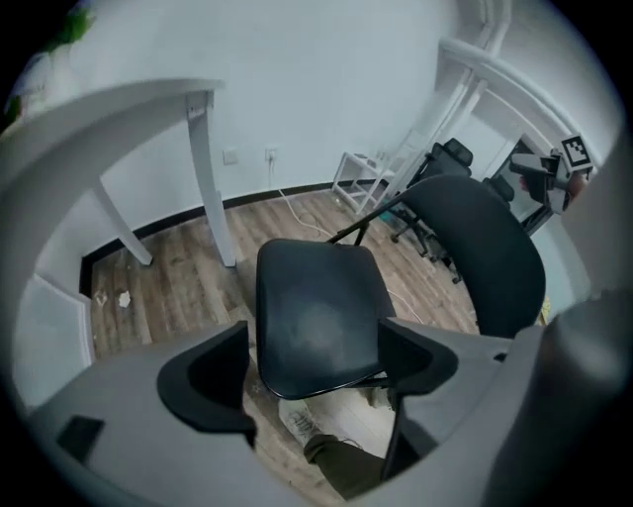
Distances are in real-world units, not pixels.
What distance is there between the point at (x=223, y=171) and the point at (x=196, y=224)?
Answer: Around 37.7 centimetres.
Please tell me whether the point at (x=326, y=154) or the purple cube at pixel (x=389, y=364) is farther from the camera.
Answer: Purple cube not found.
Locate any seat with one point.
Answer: (x=317, y=311)
